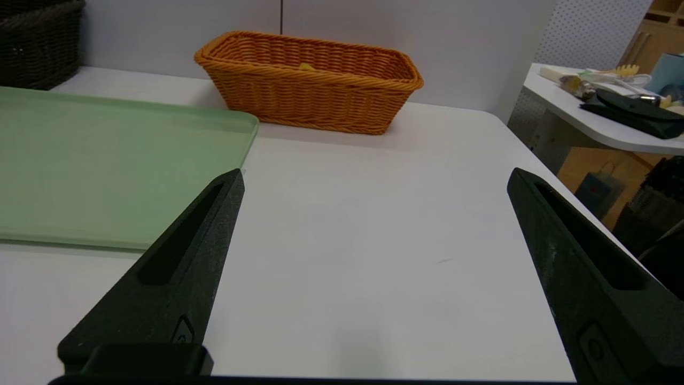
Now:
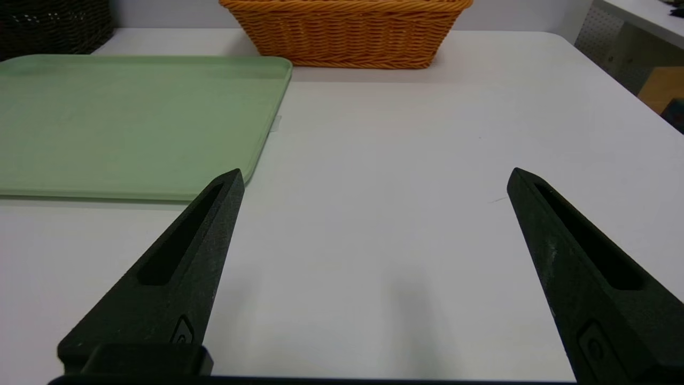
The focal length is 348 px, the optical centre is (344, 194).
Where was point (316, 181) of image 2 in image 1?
[276, 235]
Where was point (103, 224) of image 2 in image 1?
[51, 269]
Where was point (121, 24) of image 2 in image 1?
[87, 63]
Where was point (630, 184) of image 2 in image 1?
hidden
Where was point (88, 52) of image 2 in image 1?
[48, 88]
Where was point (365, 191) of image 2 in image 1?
[322, 247]
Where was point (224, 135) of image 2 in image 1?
[187, 184]
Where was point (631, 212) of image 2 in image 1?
hidden
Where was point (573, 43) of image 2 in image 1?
[506, 123]
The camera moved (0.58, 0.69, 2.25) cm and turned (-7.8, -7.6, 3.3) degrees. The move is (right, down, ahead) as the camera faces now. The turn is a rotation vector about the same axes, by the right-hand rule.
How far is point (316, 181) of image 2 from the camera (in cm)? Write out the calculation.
Match in image 1: (276, 235)
Lens distortion: small
Without the rotation = (276, 235) rotated by (7.8, 7.6, -3.3) degrees = (324, 190)
Disparity in y = 190 − 181 = 9 px, too small to triangulate
Depth by eye ≈ 28.6 cm
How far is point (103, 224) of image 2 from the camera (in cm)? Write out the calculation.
Match in image 1: (51, 269)
Lens distortion: small
Without the rotation = (51, 269) rotated by (7.8, 7.6, -3.3) degrees = (130, 230)
Disparity in x = 130 − 103 = 27 px
Pixels from centre = 130 − 344 = -214 px
Depth = (focal length × move right − pixels from centre × move ahead) / disparity = (348 × 0.58 − (-214) × 2.25) / 27 = (201.84 − (-481.5)) / 27 = 683.34 / 27 = 25.3 cm
